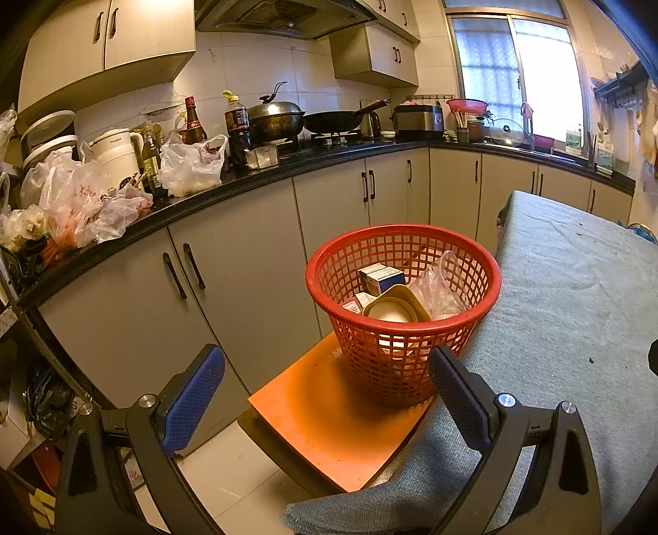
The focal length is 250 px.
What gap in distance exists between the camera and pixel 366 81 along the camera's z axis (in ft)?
4.80

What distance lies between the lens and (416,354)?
20.2 cm

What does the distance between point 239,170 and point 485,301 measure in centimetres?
76.8

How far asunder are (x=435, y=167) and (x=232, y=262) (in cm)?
139.2

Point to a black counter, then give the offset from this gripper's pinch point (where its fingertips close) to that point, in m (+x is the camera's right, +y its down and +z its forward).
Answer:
(254, 177), offset (-0.190, -0.288, 0.481)

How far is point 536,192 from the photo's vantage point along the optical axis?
3.393 feet

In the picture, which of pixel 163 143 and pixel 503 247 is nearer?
pixel 503 247

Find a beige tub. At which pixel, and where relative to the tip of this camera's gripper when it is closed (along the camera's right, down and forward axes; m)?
(395, 309), offset (0.072, 0.002, 0.127)

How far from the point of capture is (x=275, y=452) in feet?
0.99

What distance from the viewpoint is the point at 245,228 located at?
0.65m

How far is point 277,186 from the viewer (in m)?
0.68

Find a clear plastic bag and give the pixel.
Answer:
(440, 288)

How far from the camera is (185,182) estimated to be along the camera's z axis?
1.698 ft

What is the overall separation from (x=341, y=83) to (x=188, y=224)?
1529 millimetres

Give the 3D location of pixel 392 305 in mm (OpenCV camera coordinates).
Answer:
(69, 32, 258)

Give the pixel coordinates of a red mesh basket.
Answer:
(405, 354)

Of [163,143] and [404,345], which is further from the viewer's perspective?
[163,143]

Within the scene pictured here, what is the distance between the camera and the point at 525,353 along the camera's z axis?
13.5 cm

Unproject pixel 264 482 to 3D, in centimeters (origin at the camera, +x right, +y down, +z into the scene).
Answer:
(-21.1, 69.9, 61.6)

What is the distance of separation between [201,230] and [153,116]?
2.258 ft

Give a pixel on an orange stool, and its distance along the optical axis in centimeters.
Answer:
[329,424], 28.4 centimeters
